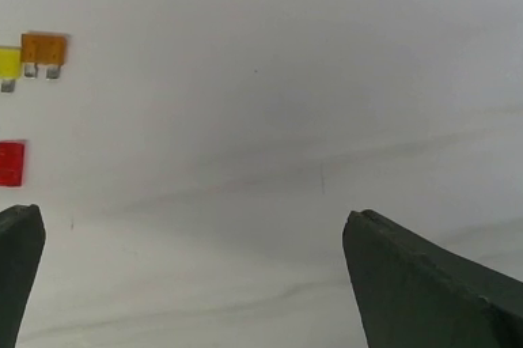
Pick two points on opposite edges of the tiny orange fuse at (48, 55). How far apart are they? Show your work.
True size ≈ 1.9 cm
Edges: (22, 54), (65, 57)
Size in the image = sqrt((65 - 22)^2 + (57 - 54)^2) = 43 px
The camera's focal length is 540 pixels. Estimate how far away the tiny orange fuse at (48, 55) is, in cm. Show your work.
Distance = focal length * true size / size in the image = 540 * 1.9 / 43 = 23.9 cm
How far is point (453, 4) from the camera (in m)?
0.243
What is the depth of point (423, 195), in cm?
23.4
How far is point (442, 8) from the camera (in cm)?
24.2
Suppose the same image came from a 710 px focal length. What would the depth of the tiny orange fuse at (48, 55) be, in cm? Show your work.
Distance = focal length * true size / size in the image = 710 * 1.9 / 43 = 31.4 cm
